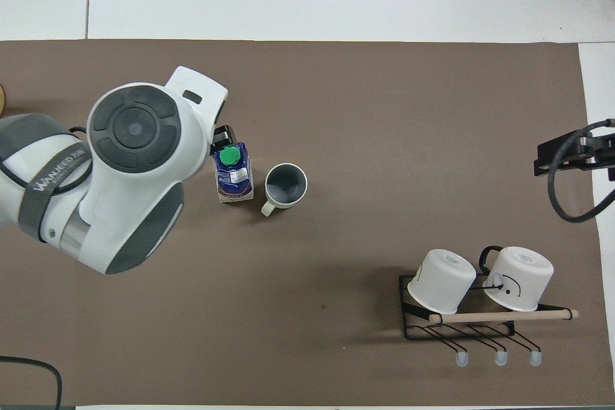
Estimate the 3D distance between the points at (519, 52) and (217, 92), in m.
0.816
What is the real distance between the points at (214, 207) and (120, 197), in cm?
54.0
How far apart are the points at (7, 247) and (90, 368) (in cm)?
31.3
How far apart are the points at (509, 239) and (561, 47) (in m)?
0.455
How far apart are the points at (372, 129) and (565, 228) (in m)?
0.462
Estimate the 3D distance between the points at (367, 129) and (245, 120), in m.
0.274
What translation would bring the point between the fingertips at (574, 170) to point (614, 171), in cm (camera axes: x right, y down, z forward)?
4.3, 0.2, -0.8
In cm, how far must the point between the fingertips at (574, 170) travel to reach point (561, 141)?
10.6
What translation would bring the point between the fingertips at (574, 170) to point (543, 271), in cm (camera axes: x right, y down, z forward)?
9.8, 15.8, 18.3
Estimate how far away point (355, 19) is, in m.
0.913
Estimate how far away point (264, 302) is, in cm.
83.8
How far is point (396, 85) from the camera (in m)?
0.883
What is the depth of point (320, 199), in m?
0.857
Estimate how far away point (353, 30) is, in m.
0.906
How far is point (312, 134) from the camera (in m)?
0.875
